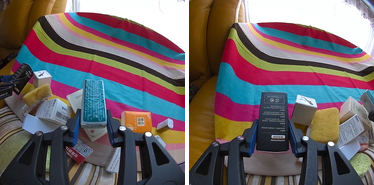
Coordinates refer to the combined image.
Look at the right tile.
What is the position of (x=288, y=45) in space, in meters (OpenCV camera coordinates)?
(0.041, -0.251, 0.414)

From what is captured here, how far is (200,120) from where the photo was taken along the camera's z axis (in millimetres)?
128

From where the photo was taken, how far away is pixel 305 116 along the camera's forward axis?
146mm

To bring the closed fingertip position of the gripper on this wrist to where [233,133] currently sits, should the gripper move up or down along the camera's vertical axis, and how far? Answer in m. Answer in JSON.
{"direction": "down", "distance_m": 0.039}

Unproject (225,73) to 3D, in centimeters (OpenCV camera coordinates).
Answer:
(-11.2, -4.0, 14.8)

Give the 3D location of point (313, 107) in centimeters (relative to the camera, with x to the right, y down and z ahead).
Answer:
(5.4, 2.3, 13.9)

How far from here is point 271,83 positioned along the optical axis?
24.4cm

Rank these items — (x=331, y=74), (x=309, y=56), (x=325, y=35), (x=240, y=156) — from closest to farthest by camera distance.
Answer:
(x=240, y=156), (x=331, y=74), (x=309, y=56), (x=325, y=35)

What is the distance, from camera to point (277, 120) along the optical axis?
0.102 metres

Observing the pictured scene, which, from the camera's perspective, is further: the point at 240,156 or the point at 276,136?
the point at 276,136

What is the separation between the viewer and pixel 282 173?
4.15 inches

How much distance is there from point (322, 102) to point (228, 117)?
0.743 ft

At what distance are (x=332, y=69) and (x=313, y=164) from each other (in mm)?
391

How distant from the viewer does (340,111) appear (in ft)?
0.638

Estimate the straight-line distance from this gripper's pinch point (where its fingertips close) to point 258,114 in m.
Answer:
0.064

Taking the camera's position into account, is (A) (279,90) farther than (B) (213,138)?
Yes

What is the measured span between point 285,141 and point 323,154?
0.045 meters

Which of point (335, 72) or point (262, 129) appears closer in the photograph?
point (262, 129)

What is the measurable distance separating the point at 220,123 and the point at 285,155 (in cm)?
13.8

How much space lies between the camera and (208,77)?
225 millimetres

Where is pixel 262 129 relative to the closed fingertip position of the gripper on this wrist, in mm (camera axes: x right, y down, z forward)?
(-8, -1, -34)

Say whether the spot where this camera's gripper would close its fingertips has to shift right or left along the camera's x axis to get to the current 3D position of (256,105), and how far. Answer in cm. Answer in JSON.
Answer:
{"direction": "left", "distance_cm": 4.5}

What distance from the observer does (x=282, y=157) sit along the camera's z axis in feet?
0.416

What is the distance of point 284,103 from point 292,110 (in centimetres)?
8.4

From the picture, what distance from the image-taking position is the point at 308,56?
0.388m

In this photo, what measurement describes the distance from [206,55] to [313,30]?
561 mm

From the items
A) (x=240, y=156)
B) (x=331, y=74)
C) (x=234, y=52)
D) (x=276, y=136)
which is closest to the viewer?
(x=240, y=156)
